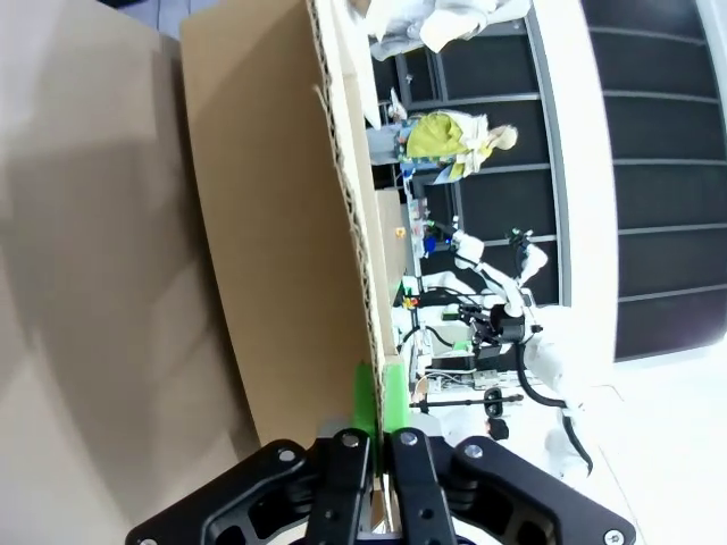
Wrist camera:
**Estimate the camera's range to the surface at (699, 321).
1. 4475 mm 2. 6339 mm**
1. 4475 mm

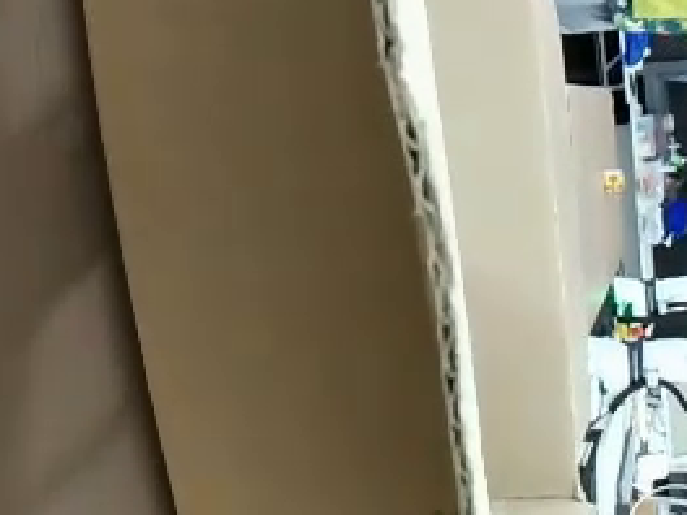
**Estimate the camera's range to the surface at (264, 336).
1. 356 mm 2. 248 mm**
2. 248 mm

